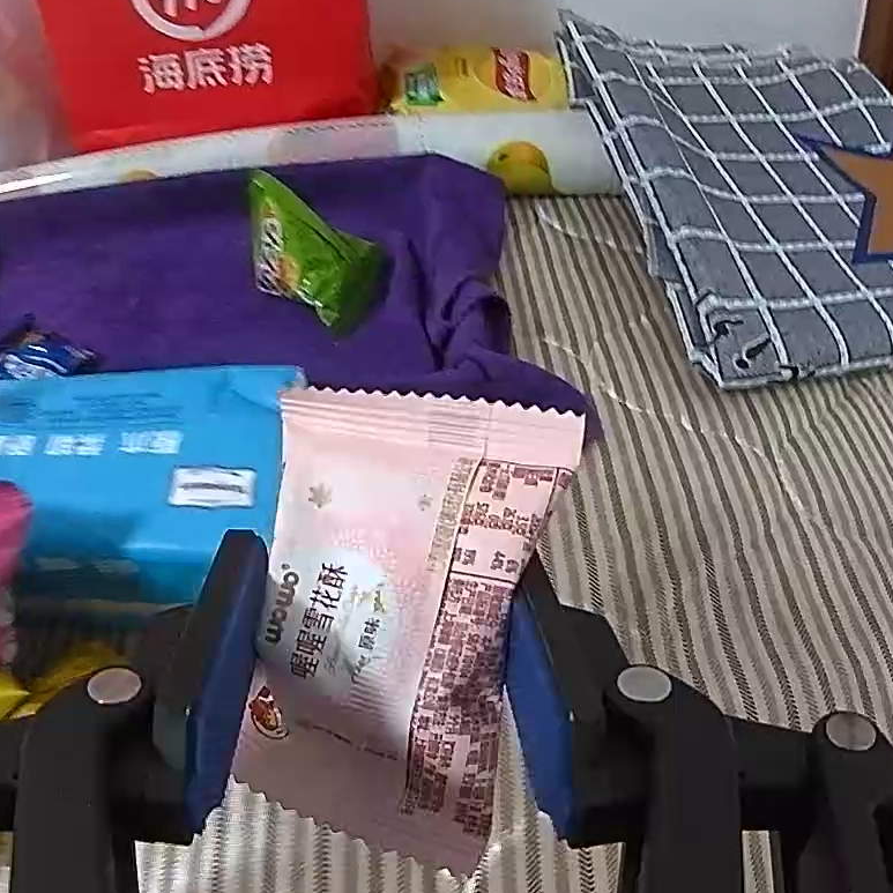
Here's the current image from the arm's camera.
Q: In the image, should the purple cloth at (x=203, y=274) move up or down to reach the blue pack at (x=123, y=482)?
A: Down.
Q: Considering only the vertical axis of the image, is the folded grey checked cloth at (x=769, y=193) down or up from the blue pack at (x=123, y=482)?
A: Up.
Q: in the photo, does the blue pack at (x=123, y=482) have to go down or up to get to the yellow pack at (x=481, y=80)?
A: Up.
